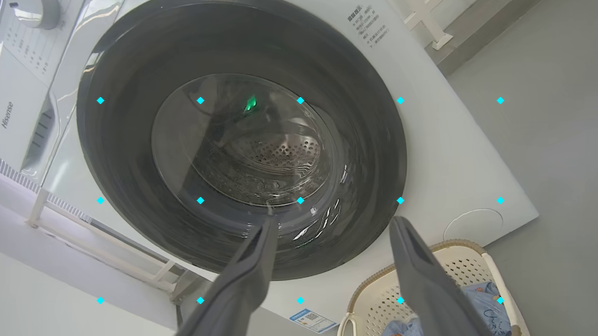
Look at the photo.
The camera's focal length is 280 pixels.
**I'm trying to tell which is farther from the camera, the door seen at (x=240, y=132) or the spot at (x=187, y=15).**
the door seen at (x=240, y=132)

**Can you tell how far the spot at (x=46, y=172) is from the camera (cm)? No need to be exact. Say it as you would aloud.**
fifty-two centimetres

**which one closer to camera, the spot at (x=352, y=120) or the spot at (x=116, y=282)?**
the spot at (x=352, y=120)

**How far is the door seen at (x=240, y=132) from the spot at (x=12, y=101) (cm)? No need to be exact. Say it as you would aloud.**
thirty-four centimetres

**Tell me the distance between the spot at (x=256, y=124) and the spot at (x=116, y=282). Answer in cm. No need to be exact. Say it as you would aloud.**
one hundred eighty-three centimetres

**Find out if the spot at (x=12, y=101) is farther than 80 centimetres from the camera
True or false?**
false

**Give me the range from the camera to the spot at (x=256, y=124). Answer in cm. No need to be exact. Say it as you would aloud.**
forty-eight centimetres

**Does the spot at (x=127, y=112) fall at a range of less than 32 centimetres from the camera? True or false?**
false

